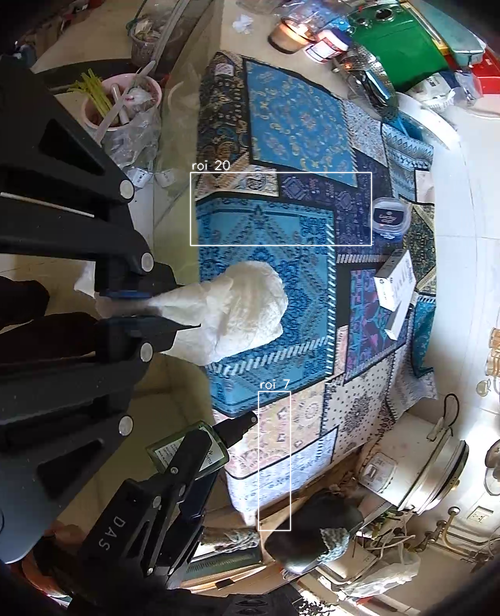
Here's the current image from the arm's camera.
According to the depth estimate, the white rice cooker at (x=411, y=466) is 35.1 centimeters from the camera.
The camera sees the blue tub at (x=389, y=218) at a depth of 31.5 centimeters.
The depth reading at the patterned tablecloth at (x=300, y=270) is 28.8 centimeters.
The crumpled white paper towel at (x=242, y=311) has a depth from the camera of 10.8 centimeters.
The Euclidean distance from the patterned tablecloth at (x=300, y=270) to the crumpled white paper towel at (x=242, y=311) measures 19.8 centimeters.
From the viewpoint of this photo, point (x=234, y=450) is 28.4 centimeters away.
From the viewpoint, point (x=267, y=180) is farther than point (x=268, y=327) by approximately 12.6 centimeters.
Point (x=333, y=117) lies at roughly 28.2 centimeters from the camera.
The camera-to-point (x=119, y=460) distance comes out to 50.0 centimeters.
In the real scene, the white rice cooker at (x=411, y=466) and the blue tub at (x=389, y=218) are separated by 52.0 centimeters, point to point.
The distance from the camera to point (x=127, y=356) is 7.0 centimeters.
